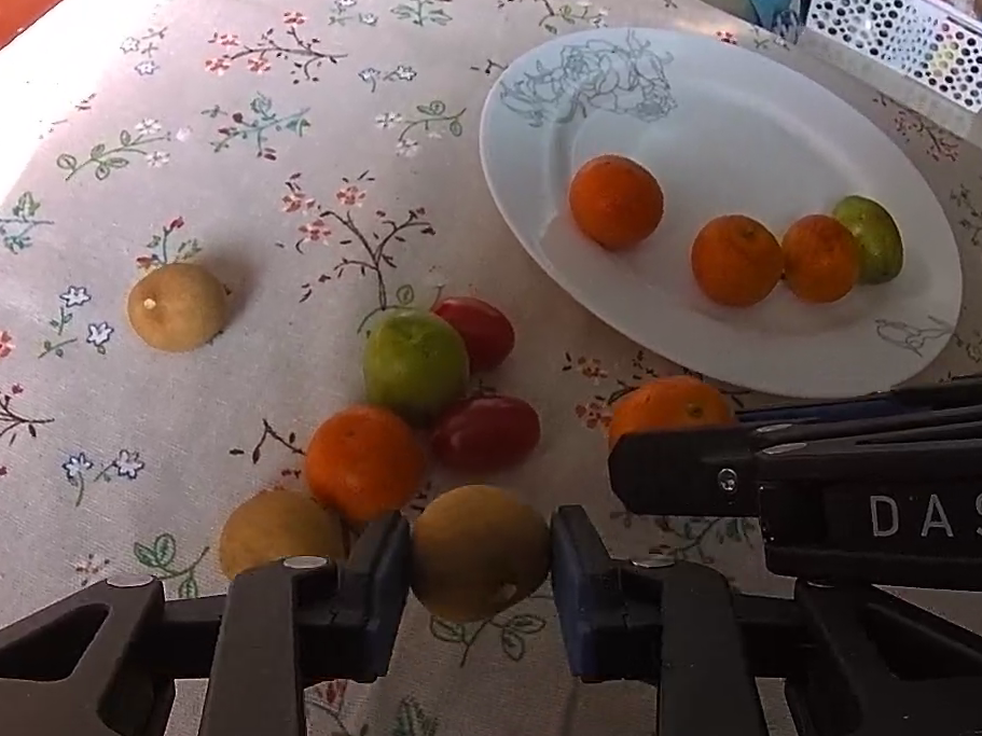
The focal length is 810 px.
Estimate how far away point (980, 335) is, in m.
0.294
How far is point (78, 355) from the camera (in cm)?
21.9
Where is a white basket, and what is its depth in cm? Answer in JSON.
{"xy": [917, 32], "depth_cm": 108.4}
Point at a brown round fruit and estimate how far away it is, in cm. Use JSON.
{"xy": [478, 552], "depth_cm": 13.9}
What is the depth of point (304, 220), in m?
0.269
